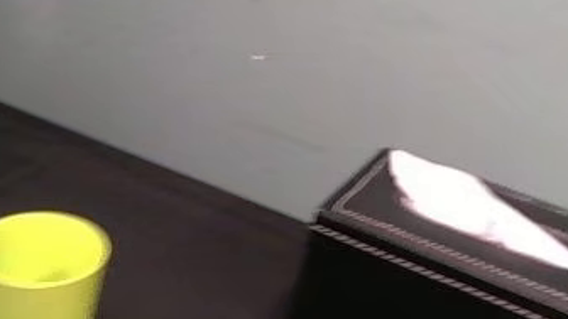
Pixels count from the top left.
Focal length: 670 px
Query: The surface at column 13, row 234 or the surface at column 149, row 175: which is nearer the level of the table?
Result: the surface at column 149, row 175
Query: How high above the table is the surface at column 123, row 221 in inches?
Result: 0.0 inches
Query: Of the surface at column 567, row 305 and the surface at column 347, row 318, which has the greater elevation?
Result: the surface at column 567, row 305
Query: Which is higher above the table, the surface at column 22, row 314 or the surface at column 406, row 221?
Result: the surface at column 406, row 221
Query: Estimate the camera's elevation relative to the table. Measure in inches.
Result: 10.7 inches
